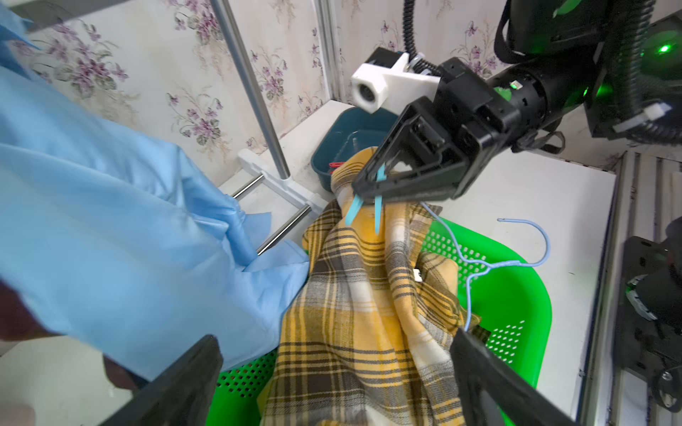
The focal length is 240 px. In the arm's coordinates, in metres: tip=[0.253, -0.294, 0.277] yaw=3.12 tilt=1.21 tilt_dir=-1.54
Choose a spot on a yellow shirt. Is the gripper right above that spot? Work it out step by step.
Yellow shirt: pixel (362, 295)
Spot straight below the gripper: (367, 400)
Error right in the image ~ 0.004 m
Error up in the image ~ 0.078 m
Image right, in the arm's axes = (cos(yaw), sin(yaw)) = (cos(3.12), sin(3.12)) = (-1.000, 0.022)
Image up, in the arm's axes = (-sin(yaw), cos(yaw)) = (-0.022, -1.000)
Move = error right * image right + error up * image up = 0.004 * (-1.000, 0.022) + 0.078 * (-0.022, -1.000) = (-0.006, -0.078) m
Goal = tip + move = (0.253, -0.294) + (-0.006, -0.078) = (0.247, -0.372) m
Length of the move = sqrt((-0.006)**2 + (-0.078)**2) = 0.078 m
Lined up (within 0.02 m)? 0.078 >= 0.02, so no
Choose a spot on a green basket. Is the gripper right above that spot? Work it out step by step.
Green basket: pixel (516, 295)
Spot straight below the gripper: (367, 400)
Error right in the image ~ 0.175 m
Error up in the image ~ 0.087 m
Image right, in the arm's axes = (cos(yaw), sin(yaw)) = (cos(3.12), sin(3.12)) = (-1.000, 0.022)
Image up, in the arm's axes = (-sin(yaw), cos(yaw)) = (-0.022, -1.000)
Move = error right * image right + error up * image up = 0.175 * (-1.000, 0.022) + 0.087 * (-0.022, -1.000) = (-0.177, -0.083) m
Goal = tip + move = (0.253, -0.294) + (-0.177, -0.083) = (0.076, -0.377) m
Length of the move = sqrt((-0.177)**2 + (-0.083)**2) = 0.195 m
Lined up (within 0.02 m)? 0.195 >= 0.02, so no
